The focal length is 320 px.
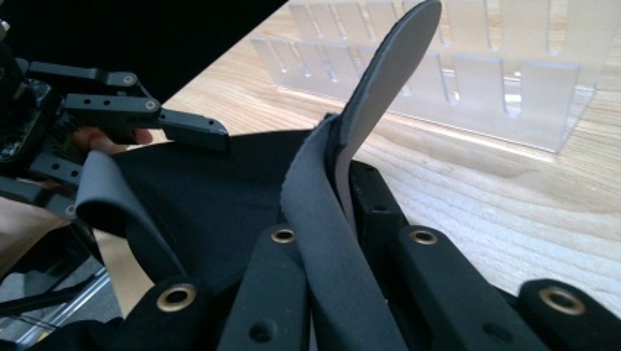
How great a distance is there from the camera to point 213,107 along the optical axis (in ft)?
1.38

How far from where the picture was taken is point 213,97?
440mm

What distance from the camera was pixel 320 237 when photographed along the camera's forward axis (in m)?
0.07

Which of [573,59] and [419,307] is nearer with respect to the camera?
[419,307]

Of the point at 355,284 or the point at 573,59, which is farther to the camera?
the point at 573,59

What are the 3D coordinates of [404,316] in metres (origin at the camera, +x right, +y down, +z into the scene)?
(0.020, 0.030, 0.067)

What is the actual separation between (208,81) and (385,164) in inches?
13.28

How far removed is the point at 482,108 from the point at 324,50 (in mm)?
138

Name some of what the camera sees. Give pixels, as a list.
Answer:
- grey strap (366, 108)

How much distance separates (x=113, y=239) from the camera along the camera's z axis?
1.079ft

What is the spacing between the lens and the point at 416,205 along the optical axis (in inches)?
8.62

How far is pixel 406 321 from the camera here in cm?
6.6

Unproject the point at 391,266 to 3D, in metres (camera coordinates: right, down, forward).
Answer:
(0.019, 0.022, 0.075)

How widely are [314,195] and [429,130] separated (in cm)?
20.5

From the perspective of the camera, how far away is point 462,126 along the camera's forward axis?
238 mm

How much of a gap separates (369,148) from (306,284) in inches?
8.40

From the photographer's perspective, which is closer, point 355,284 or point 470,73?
point 355,284

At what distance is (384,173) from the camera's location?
246 millimetres
